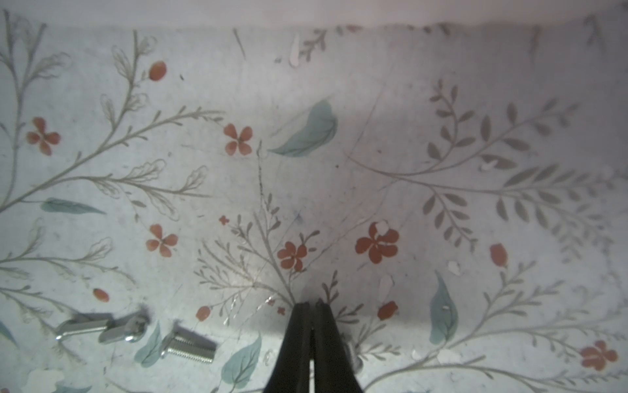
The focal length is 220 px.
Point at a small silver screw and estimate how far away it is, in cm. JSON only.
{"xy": [131, 330], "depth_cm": 9.9}
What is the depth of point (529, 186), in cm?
8.5
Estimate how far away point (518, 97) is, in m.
0.080
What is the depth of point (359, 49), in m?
0.081
